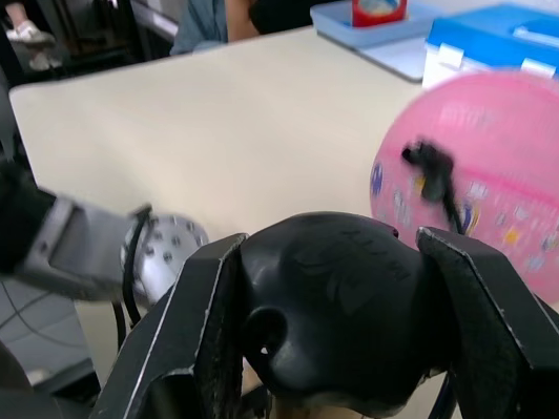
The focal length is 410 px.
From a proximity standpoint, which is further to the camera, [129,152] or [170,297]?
[129,152]

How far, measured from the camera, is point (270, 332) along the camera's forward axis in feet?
0.24

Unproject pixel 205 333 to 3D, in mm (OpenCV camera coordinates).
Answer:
(-11, 19, 62)

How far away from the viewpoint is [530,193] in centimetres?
22.4

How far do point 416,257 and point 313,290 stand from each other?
0.97 inches

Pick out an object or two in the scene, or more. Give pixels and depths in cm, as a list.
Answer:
- black handle (336, 314): 7.1 cm

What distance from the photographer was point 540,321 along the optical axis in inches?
2.32

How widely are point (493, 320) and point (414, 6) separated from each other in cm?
90.3

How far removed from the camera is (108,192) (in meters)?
0.45

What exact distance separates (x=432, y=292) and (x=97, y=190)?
0.44 meters

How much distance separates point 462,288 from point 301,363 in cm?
3.2

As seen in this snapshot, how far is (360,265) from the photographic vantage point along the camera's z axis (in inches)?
3.04

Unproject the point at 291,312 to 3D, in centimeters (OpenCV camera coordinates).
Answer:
(0.2, 1.8, 7.2)

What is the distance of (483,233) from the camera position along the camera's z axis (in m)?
0.23

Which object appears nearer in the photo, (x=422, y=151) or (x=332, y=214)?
(x=332, y=214)

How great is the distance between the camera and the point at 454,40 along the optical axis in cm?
55.5

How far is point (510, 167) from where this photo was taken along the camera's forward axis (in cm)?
22.7

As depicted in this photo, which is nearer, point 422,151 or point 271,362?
point 271,362
